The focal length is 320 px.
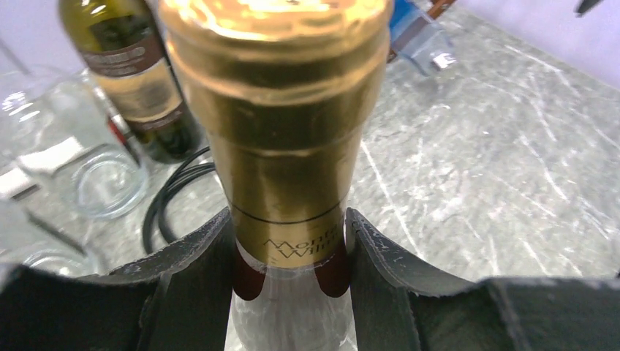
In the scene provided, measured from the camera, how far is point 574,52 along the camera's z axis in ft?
1.878

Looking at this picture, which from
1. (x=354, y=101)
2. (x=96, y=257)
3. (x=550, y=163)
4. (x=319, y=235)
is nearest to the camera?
(x=354, y=101)

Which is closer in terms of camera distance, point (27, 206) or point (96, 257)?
point (96, 257)

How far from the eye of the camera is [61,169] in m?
0.294

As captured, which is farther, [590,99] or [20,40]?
[590,99]

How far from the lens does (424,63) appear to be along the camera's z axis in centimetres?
42.9

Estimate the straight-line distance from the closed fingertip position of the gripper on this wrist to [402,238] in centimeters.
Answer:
24.8

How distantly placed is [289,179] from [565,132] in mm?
547

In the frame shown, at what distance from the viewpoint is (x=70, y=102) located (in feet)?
0.903

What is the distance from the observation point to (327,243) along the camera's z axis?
10.5 cm

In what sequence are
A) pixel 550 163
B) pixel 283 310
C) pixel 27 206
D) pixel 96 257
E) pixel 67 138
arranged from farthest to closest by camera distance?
pixel 550 163
pixel 27 206
pixel 96 257
pixel 67 138
pixel 283 310

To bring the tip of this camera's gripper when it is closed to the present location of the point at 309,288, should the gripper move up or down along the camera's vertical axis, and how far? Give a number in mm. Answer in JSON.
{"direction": "down", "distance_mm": 24}

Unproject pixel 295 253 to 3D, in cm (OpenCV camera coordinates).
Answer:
(-0.5, 2.4, 10.1)

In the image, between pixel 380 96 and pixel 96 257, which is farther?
pixel 380 96

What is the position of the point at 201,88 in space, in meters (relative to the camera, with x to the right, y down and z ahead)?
(-0.021, -0.017, 0.061)

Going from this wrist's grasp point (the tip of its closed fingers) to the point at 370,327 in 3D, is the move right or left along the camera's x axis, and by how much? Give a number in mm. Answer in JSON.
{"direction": "right", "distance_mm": 22}

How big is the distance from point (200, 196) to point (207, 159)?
0.181ft

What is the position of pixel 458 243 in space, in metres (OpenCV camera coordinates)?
(0.172, 0.076, 0.361)

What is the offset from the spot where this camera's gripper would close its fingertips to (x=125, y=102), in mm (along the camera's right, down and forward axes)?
(-176, -91, 160)

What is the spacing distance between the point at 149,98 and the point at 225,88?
0.983 ft

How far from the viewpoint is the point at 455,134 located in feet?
1.483

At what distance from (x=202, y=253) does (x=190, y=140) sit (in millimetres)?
342

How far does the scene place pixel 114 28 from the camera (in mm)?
262

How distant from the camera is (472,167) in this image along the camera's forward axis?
421 mm

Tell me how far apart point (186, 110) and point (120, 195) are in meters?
0.124

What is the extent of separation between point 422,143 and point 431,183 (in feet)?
0.215

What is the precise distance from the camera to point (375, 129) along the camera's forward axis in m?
0.452
